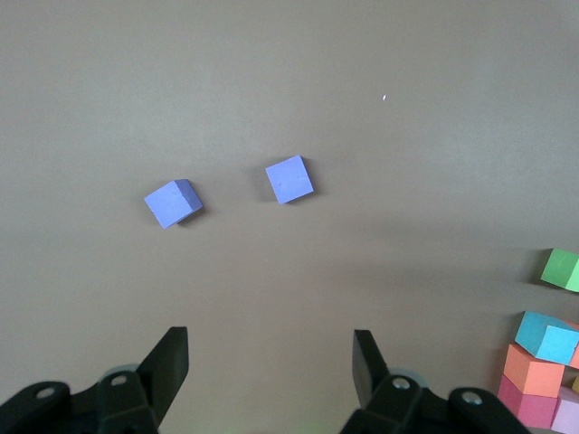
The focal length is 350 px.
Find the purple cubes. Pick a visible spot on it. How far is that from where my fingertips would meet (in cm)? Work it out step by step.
Where the fingertips would meet: pixel (270, 353), depth ≈ 16.4 cm
Purple cubes: pixel (289, 179), depth ≈ 55.6 cm
Forward = object depth - fingertip depth = 55.6 - 16.4 = 39.2 cm
Right of the fingertips ≈ 0.6 cm
Down from the fingertips ≈ -12.8 cm
Distance = sqrt(forward^2 + right^2 + down^2) = sqrt(39.2^2 + 0.6^2 + (-12.8)^2) = 41.2 cm
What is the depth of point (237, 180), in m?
0.617
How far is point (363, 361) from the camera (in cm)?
13.0
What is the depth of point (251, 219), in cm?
62.7
